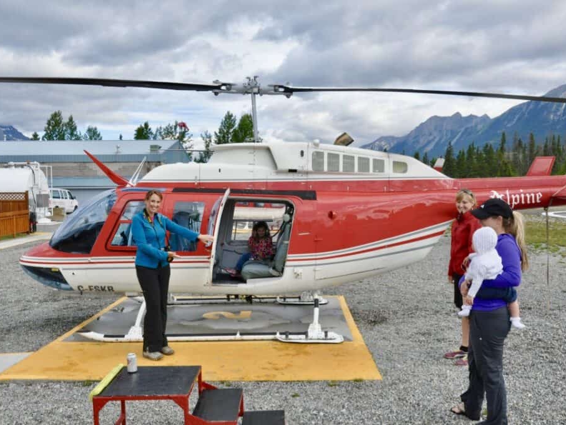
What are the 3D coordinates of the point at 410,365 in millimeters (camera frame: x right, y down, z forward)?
(1439, 1733, 5384)

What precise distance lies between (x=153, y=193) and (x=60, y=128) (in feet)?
272

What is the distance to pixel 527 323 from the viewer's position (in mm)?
7061

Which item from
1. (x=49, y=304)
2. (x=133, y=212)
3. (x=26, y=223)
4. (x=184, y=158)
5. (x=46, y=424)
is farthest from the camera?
(x=184, y=158)

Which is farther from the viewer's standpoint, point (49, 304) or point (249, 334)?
point (49, 304)

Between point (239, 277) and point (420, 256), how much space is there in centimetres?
269

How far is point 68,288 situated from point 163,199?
5.92ft

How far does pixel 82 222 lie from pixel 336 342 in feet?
12.6

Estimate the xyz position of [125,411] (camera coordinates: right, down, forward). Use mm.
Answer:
(-1369, 1730, 4088)

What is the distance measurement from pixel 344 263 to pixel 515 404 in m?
2.78

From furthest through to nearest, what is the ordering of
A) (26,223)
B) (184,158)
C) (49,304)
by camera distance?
(184,158)
(26,223)
(49,304)

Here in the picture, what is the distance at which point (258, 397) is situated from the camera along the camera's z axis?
15.1ft

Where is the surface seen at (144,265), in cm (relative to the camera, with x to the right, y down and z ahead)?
(-160, 61, 542)

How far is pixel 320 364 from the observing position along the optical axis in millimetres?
5476

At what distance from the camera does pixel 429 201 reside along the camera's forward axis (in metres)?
6.86

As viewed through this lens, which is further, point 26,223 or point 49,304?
point 26,223

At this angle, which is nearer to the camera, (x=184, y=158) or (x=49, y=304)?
(x=49, y=304)

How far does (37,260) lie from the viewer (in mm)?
6547

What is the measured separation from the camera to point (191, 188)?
677 cm

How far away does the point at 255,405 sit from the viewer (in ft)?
14.5

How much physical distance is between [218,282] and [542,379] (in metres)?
3.98

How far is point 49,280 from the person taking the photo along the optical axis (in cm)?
656

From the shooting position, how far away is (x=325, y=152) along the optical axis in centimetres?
726
